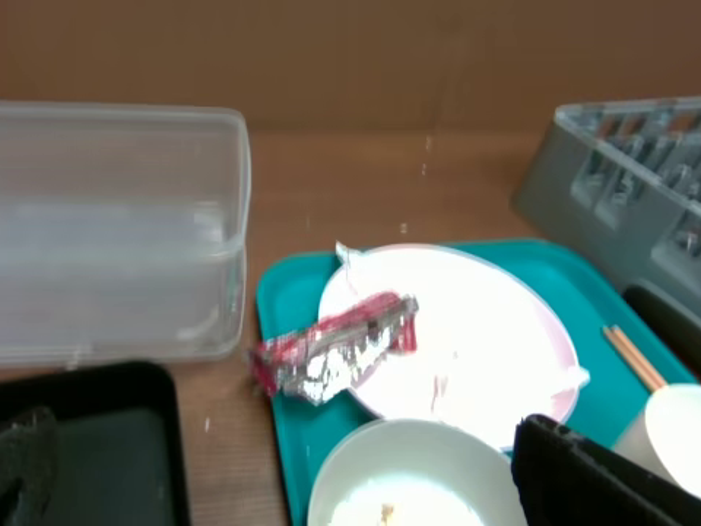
**Want the black tray at column 120, row 487 farther from the image centre? Push it from which side, left or right?
(1) right (2) left**
1

**Before grasping, the arm should get the teal tray at column 587, row 304 into the image centre. Should the camera yaw right or left?
(1) left (2) right**
2

